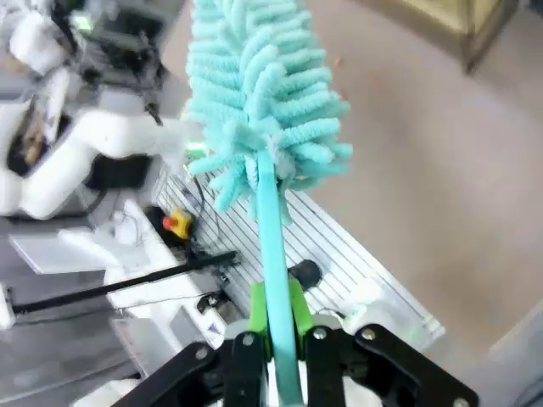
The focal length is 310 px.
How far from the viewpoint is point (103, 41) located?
5.581ft

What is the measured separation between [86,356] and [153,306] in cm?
183.2

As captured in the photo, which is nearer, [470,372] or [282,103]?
[282,103]

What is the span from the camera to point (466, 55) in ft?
1.37

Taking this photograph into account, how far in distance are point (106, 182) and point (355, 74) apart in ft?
7.01

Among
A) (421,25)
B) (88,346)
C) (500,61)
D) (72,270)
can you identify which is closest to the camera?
(500,61)

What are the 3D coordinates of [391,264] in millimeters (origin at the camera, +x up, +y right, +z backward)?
(-107, 228, -549)

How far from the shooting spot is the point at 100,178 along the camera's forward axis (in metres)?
2.07

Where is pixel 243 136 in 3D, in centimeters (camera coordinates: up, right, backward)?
(3.6, -1.4, -15.0)

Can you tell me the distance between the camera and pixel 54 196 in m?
0.63

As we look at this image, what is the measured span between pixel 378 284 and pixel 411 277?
0.18 meters

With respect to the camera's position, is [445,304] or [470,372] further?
[470,372]

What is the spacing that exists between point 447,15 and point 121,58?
7.791ft

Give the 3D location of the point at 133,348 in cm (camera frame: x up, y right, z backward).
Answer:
(-47.3, -46.8, -88.8)

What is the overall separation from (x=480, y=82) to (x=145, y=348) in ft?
3.91

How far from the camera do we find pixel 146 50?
6.600 ft

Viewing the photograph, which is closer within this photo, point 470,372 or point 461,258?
point 461,258

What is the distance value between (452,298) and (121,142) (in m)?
0.79

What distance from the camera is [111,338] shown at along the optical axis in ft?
8.11

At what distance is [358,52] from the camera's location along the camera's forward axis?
21.12 inches

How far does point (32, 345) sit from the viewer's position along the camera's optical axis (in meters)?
1.83

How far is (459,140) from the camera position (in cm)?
45.4

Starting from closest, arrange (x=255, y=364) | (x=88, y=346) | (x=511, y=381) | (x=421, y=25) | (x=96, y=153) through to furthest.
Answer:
(x=255, y=364), (x=421, y=25), (x=96, y=153), (x=511, y=381), (x=88, y=346)
